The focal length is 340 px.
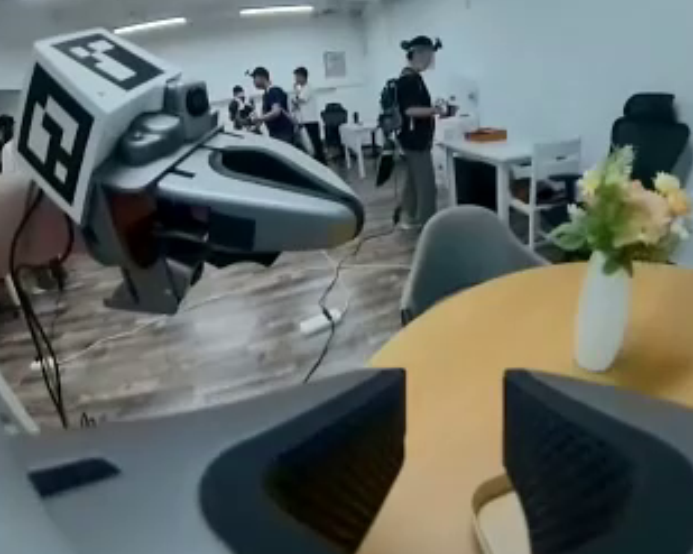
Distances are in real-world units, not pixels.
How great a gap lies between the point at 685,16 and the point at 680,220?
1.86 metres

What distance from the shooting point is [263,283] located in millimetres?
2432

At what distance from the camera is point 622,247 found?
1.059 ft

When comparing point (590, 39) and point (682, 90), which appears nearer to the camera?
point (682, 90)

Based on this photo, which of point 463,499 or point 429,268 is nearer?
point 463,499

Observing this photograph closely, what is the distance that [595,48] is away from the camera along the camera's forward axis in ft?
4.86

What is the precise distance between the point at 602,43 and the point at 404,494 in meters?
2.54

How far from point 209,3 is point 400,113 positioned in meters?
5.19

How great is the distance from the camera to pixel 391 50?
4893mm

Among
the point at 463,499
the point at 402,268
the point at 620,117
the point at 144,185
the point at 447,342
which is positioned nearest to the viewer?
the point at 144,185

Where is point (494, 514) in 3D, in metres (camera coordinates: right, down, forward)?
(0.147, 0.279, 0.336)

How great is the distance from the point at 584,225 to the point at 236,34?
675.7cm

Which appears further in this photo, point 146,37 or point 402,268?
point 146,37

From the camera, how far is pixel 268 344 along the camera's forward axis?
6.118ft

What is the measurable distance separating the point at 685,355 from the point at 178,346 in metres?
2.17

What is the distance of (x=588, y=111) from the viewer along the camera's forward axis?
1748mm

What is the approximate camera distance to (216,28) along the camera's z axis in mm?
5056

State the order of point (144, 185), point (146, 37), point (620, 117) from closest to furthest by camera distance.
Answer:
1. point (144, 185)
2. point (620, 117)
3. point (146, 37)

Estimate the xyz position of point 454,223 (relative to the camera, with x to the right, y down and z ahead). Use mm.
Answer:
(325, -160, 991)

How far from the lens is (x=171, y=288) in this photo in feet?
0.76

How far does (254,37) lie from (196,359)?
576.5cm

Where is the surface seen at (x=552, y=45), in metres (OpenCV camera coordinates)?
(1.492, -1.726, 1.831)

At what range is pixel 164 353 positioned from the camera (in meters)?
1.91
